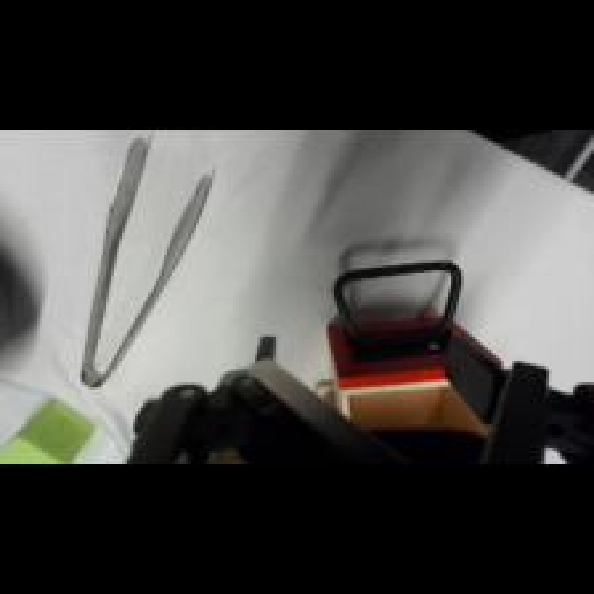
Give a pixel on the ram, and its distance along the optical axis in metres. I don't see the ram anywhere in the frame.
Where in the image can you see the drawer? 399,364
